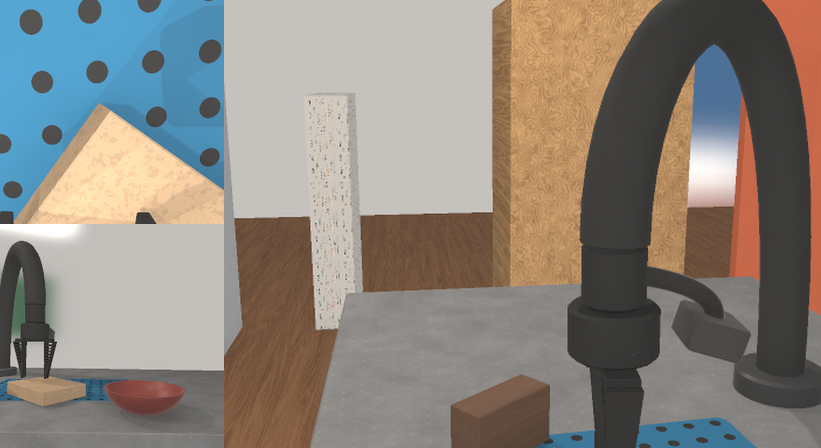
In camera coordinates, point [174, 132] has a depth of 0.133 meters.
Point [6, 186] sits 0.117 meters from the camera.
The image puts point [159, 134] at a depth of 0.132 meters.
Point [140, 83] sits 0.125 meters from the camera.
